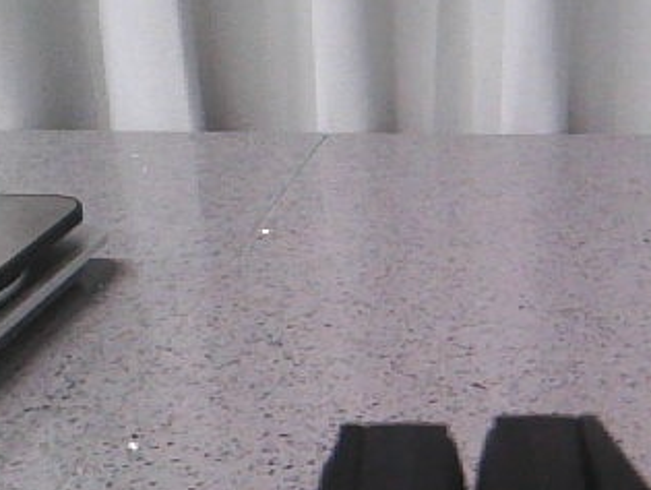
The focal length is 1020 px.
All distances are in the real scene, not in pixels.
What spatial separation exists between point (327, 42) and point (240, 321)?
12.84 inches

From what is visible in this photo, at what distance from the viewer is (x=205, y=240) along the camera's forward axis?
523 millimetres

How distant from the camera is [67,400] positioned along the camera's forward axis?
376 millimetres

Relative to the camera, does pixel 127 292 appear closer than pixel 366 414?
No

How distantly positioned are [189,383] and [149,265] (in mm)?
124

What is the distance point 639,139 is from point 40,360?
0.434 m

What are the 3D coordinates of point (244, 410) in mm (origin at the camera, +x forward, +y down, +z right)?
(361, 57, -27)

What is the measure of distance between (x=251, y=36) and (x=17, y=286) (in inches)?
14.68

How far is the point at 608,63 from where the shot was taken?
69.2 centimetres

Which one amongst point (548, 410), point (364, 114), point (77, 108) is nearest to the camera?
point (548, 410)

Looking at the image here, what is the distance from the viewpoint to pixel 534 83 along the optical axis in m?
0.690

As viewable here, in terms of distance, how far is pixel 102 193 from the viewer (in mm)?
608

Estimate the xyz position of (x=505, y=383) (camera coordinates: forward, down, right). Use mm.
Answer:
(366, 50, 65)

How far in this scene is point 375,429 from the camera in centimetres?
10.5

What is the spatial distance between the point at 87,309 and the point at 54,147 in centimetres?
28.4

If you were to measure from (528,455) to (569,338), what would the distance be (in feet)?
1.013

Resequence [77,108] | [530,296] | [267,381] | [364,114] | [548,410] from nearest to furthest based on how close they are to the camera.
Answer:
[548,410] < [267,381] < [530,296] < [364,114] < [77,108]

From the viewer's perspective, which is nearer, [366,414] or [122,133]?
[366,414]

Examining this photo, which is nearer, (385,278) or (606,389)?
(606,389)

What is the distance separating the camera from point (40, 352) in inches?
16.25

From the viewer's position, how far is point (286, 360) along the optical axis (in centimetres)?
39.4

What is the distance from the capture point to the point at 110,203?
58.6 centimetres

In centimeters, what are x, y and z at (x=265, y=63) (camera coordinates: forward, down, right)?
(74.8, -13.2, -4.3)
